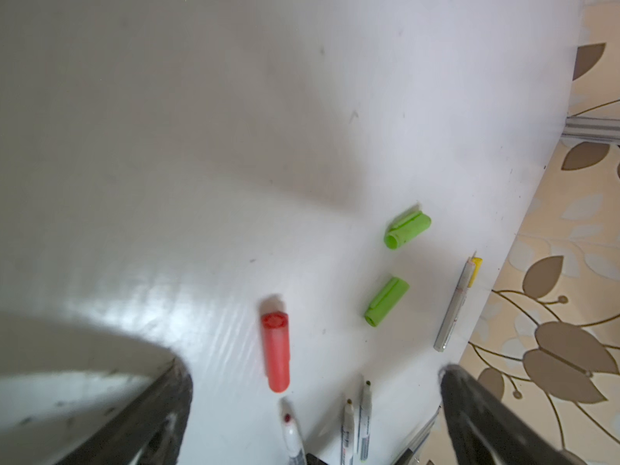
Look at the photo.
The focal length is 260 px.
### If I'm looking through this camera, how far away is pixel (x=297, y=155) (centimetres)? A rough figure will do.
I'd say 10 cm.

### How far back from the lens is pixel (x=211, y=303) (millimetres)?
94 mm or so.

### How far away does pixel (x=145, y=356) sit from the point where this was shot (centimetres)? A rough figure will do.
Maybe 8 cm.

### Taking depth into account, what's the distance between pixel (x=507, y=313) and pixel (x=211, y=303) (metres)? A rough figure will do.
roughly 0.74 m

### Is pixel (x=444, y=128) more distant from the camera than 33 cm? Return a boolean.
false

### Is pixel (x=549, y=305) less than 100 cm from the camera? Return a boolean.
true

